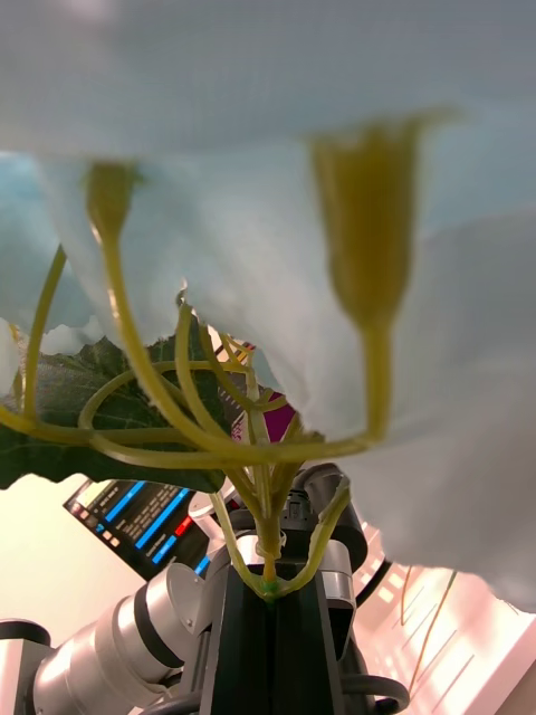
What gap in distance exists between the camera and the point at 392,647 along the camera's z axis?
1.859ft

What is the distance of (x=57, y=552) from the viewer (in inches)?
63.03

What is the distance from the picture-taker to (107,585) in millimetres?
1604

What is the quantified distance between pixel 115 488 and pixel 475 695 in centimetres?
155.1

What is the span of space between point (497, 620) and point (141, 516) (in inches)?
57.98

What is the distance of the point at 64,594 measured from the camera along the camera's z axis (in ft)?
5.142

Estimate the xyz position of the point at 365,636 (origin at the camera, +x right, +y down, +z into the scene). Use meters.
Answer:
(0.144, 0.387, 0.607)

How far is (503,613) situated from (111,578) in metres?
1.519

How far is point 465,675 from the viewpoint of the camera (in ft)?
1.435

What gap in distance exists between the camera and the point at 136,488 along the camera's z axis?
1.724 meters

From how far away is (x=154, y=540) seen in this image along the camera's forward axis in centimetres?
167.7

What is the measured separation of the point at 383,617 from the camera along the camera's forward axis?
0.625 meters

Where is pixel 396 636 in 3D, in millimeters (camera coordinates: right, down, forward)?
(179, 368, 576)

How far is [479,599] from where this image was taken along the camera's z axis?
1.616ft

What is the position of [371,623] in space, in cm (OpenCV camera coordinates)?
(15.7, 38.2, 62.7)
